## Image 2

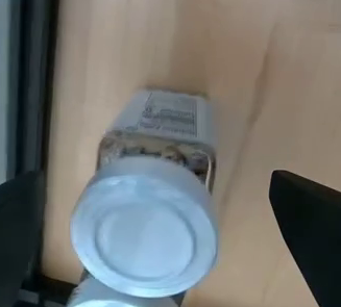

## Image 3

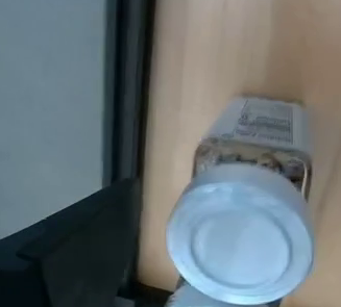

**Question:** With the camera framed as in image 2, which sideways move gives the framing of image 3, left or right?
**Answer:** left

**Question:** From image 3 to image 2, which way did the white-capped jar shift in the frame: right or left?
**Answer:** left

